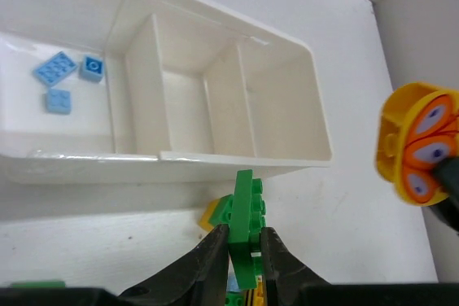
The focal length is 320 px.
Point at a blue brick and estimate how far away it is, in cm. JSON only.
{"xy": [54, 69], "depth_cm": 25.9}
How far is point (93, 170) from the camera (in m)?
0.213
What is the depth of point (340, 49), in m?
0.601
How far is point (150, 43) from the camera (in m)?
0.259
